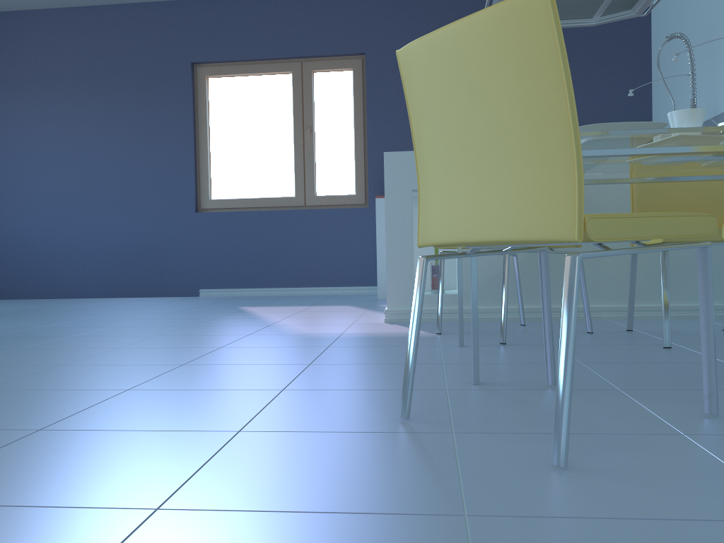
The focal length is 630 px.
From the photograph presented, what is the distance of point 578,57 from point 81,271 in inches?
177

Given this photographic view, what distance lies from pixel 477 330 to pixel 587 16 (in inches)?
100

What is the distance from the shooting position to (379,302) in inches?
165

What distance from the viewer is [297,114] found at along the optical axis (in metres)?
5.24

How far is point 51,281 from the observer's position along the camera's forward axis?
545 cm

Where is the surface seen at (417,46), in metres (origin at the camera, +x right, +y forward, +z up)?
(0.10, 1.10, 0.40)

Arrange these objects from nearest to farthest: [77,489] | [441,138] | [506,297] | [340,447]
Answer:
[77,489], [340,447], [441,138], [506,297]

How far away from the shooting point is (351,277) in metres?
5.18

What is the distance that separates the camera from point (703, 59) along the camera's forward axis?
13.1 ft

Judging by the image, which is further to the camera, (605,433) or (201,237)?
(201,237)

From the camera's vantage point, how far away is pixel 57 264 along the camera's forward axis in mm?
5443

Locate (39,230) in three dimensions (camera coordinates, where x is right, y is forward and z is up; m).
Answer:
(-2.81, 5.45, 0.35)

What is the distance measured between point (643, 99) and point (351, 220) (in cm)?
248

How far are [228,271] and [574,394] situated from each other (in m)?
4.22

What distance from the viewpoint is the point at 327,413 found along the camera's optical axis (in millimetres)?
1262

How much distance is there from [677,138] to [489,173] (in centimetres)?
72

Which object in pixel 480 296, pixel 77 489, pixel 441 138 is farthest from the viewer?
pixel 480 296

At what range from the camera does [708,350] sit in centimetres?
116

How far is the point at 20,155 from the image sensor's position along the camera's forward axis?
5.45 meters

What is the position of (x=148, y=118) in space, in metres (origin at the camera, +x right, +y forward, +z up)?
(-1.82, 5.32, 1.30)

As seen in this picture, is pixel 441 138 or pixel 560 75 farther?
pixel 441 138

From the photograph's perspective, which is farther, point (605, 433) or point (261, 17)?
point (261, 17)

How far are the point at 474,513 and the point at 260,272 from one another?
461 centimetres
